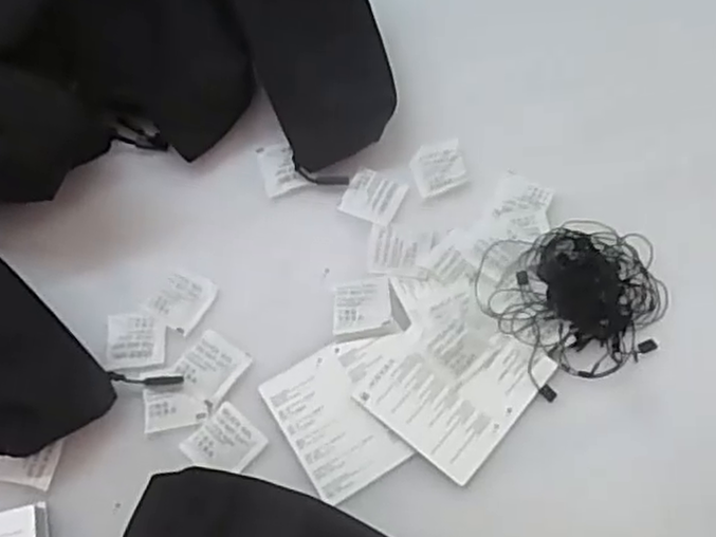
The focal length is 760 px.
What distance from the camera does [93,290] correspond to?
1.687ft

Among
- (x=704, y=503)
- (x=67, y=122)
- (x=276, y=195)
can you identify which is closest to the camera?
(x=704, y=503)

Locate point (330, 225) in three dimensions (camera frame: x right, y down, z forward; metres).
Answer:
(-0.019, -0.030, 0.533)

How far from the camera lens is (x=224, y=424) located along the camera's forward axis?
477 mm

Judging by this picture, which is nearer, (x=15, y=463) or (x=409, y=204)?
(x=15, y=463)

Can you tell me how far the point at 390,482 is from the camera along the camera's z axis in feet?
1.501

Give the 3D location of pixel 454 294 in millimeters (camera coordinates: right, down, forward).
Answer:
(63, 17, 501)

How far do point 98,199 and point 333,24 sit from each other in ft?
0.697

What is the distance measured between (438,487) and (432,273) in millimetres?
140

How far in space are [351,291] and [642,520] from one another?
0.739 feet

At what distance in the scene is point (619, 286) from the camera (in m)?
0.496

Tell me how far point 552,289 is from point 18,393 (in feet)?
1.113

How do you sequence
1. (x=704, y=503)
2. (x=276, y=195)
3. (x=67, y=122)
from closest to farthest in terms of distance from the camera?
(x=704, y=503) < (x=67, y=122) < (x=276, y=195)

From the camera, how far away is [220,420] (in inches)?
18.82

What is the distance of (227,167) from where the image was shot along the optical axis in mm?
555

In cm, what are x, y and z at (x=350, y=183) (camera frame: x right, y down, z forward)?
(-0.5, -6.1, 54.5)

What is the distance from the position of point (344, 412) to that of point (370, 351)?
0.144ft

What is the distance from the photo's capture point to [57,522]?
0.461 metres

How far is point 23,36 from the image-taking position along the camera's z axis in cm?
51.6

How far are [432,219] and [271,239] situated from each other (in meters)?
0.113

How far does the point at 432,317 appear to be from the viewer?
49.9cm

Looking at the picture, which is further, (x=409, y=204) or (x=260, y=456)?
(x=409, y=204)
